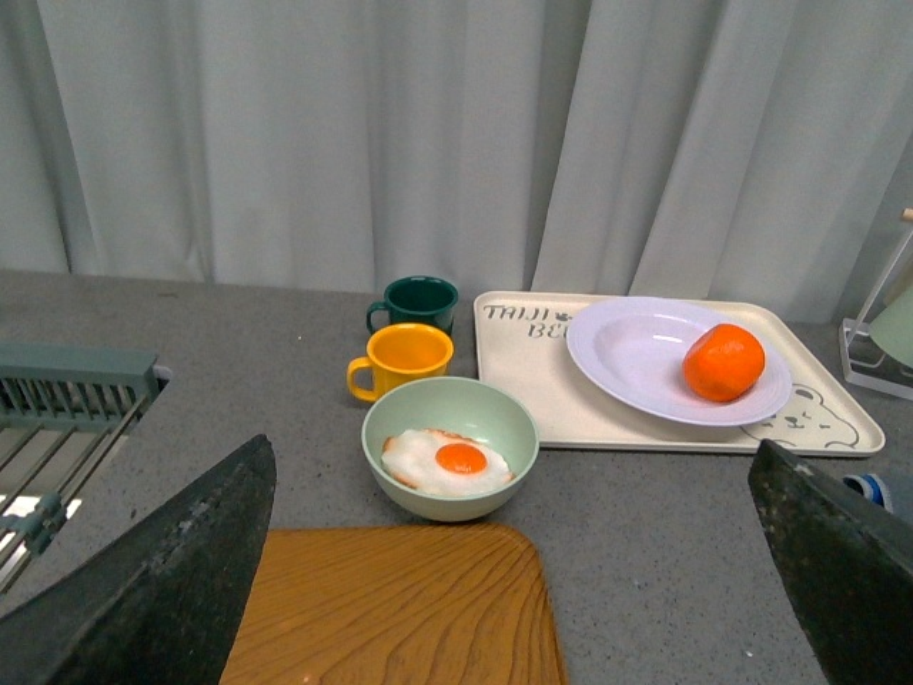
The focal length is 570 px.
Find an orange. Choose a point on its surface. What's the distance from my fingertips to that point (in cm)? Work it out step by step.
Where the fingertips would meet: at (513, 454), depth: about 10.2 cm
Orange: at (723, 363), depth: about 53.6 cm
Ahead = object depth - fingertip depth = 53.6 - 10.2 = 43.4 cm
Right of the fingertips: about 24.3 cm
Down from the fingertips: about -0.7 cm
Total distance = sqrt(ahead^2 + right^2 + down^2) = sqrt(43.4^2 + 24.3^2 + (-0.7)^2) = 49.7 cm
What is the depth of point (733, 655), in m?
0.354
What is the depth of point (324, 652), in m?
0.330
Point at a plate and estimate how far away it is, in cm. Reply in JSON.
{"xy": [629, 343], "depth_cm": 66.1}
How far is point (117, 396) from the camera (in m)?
0.585
